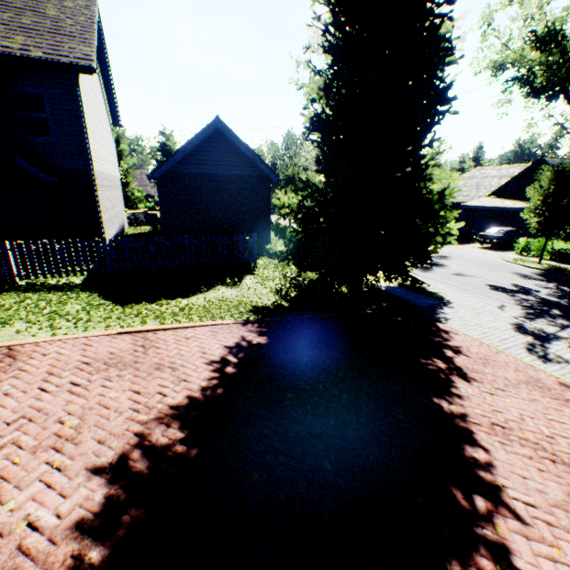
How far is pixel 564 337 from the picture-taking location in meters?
9.35

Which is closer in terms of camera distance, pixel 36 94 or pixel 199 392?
pixel 199 392

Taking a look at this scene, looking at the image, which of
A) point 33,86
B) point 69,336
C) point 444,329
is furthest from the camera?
point 33,86

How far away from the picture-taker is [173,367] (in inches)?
228

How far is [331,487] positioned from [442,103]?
984 cm

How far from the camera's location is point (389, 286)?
1394 centimetres

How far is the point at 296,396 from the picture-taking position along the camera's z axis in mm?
5332

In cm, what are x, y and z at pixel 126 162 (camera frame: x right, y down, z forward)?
(-1862, -1427, 3459)

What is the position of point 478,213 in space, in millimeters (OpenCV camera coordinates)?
(22689, -8344, 34544)

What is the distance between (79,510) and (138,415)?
1.46 m

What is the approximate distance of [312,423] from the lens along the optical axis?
4.68m

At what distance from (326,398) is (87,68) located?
44.3ft

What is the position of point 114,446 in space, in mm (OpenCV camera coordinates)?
(-2280, 2163, 3894)

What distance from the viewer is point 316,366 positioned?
6.42 m

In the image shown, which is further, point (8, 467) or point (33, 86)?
point (33, 86)

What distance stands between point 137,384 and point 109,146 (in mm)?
17163

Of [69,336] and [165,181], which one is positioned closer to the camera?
[69,336]

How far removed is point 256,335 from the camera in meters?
7.58

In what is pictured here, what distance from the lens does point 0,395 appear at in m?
4.65

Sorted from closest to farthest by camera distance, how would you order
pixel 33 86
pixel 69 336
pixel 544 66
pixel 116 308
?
pixel 69 336 < pixel 116 308 < pixel 33 86 < pixel 544 66

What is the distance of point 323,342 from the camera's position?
764 centimetres

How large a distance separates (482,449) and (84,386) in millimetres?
6596

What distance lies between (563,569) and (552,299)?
13.3 metres
